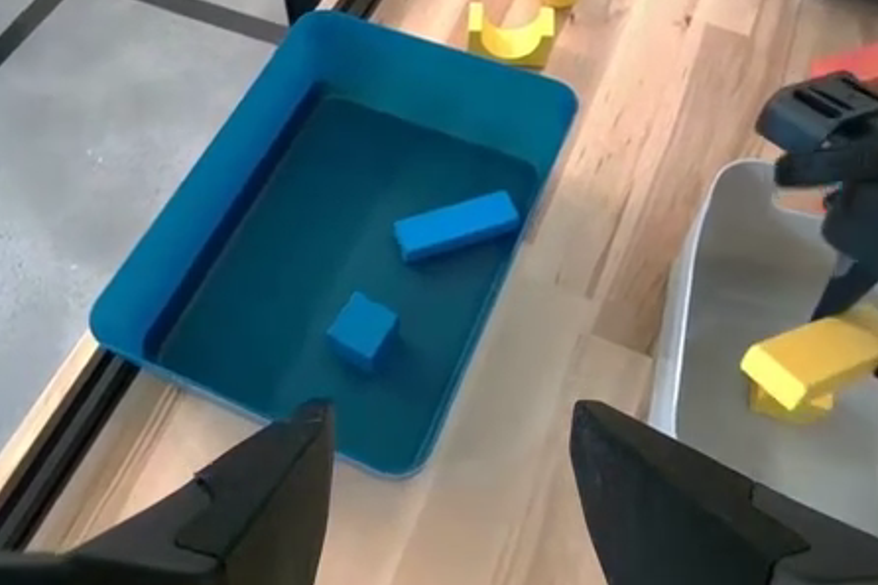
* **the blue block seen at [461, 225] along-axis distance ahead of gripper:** 11.6 in
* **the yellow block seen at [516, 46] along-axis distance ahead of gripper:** 15.9 in
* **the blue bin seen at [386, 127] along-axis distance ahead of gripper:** 14.5 in
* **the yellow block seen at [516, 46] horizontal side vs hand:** right
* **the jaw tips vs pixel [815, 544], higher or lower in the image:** higher
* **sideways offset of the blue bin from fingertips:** left: 1.0 in
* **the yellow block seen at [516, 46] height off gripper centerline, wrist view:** up: 3.4 in
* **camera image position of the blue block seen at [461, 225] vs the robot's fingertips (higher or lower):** higher
